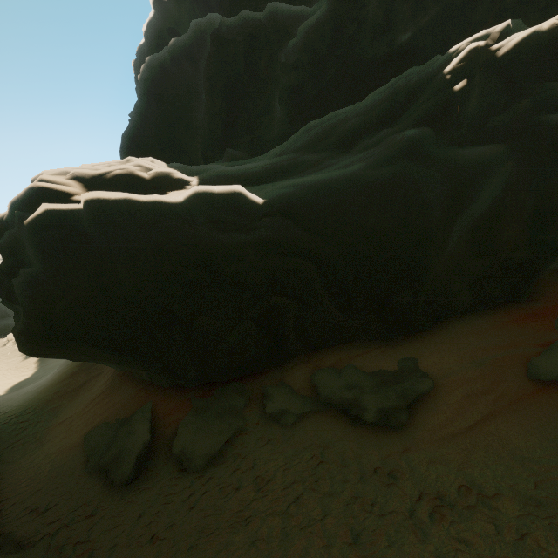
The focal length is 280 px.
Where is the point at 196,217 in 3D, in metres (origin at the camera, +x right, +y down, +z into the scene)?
(-2.39, -1.78, 8.09)

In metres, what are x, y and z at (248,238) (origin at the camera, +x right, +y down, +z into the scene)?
(-0.98, -1.28, 8.84)

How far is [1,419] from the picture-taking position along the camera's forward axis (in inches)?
579

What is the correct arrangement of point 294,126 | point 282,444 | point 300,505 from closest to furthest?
1. point 300,505
2. point 282,444
3. point 294,126

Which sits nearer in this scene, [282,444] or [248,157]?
[282,444]

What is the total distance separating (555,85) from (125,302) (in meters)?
15.5

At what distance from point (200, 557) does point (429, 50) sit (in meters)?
23.4

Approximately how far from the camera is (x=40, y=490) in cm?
928

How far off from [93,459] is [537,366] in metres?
14.1

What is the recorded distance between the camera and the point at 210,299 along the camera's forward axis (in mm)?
9555

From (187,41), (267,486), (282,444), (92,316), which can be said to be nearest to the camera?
(267,486)

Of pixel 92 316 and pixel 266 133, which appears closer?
pixel 92 316

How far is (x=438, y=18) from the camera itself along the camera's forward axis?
50.1ft

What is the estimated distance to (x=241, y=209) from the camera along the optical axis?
755 cm

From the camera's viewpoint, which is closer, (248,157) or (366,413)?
(366,413)

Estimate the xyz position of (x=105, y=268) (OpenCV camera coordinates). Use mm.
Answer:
(-5557, -320, 8914)

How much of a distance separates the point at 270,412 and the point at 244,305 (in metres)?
3.79

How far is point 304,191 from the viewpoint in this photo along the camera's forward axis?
8.01 m

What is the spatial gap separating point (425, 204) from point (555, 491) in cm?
671

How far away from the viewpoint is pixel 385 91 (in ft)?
39.0

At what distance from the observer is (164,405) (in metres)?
10.7

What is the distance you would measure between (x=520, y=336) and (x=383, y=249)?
492 cm

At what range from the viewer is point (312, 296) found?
10.2 metres
